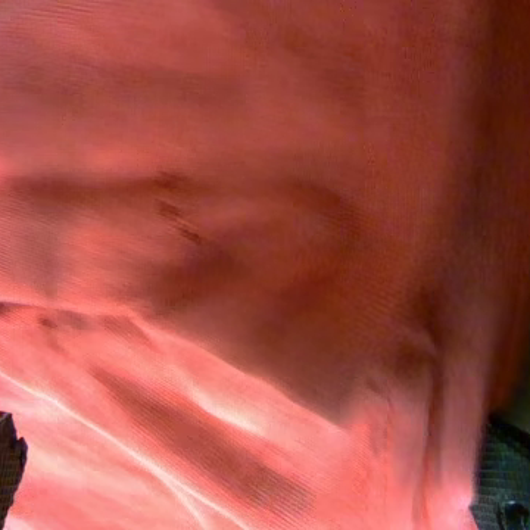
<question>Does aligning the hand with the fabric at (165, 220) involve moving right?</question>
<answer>No</answer>
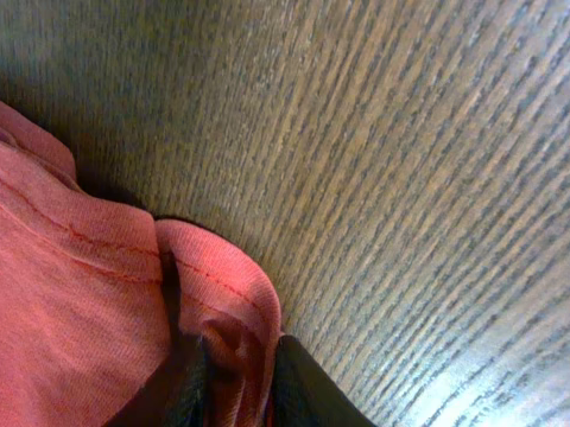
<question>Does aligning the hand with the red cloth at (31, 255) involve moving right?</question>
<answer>No</answer>
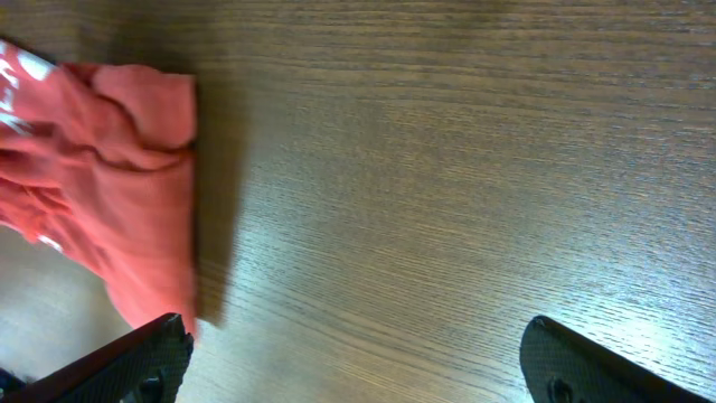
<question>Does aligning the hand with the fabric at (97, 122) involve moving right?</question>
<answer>No</answer>
